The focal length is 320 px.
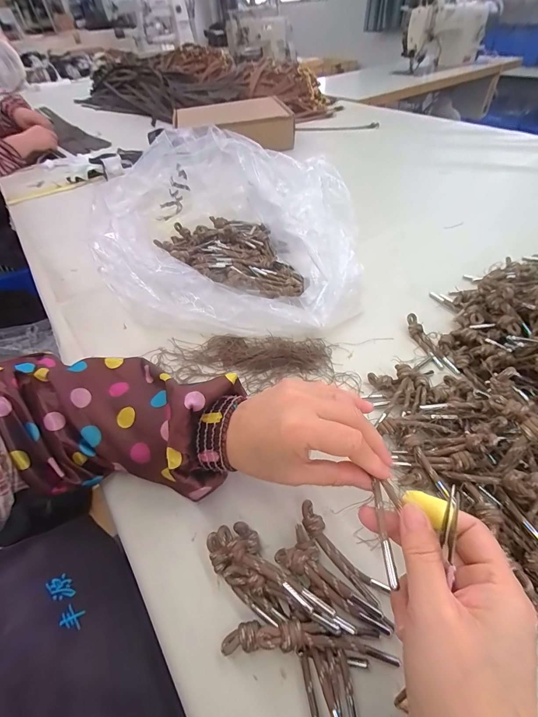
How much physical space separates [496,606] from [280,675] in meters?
0.147

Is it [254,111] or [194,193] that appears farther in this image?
[254,111]

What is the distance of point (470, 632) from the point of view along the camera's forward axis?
0.146 metres

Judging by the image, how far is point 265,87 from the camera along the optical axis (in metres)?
1.134

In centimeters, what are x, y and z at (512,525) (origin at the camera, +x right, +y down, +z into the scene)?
(18.3, 12.6, 24.2)

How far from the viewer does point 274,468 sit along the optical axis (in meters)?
0.223

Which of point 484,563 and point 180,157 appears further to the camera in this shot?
point 180,157

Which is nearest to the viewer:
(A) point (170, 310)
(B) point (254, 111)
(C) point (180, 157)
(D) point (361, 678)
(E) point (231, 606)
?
(D) point (361, 678)

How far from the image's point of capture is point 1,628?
0.198 meters

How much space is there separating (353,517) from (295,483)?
7.9 cm

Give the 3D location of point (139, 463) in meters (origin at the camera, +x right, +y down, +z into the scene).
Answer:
(-0.106, 0.086, 0.263)

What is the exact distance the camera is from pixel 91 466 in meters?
0.288

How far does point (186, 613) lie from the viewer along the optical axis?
23.8 centimetres

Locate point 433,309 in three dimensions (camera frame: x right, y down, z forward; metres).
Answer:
(0.227, -0.068, 0.442)

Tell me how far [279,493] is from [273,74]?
4.758 feet

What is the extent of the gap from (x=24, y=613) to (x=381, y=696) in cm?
23.5

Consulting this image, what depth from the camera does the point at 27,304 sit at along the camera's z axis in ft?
3.407

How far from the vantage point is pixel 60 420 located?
27.0 centimetres

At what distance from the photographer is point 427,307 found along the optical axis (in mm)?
447

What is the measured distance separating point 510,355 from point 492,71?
7.122 feet

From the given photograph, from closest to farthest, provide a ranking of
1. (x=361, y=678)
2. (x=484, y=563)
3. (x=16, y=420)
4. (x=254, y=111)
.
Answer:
1. (x=484, y=563)
2. (x=361, y=678)
3. (x=16, y=420)
4. (x=254, y=111)

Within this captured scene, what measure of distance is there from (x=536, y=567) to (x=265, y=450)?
20.3cm

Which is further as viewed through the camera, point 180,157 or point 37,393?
point 180,157
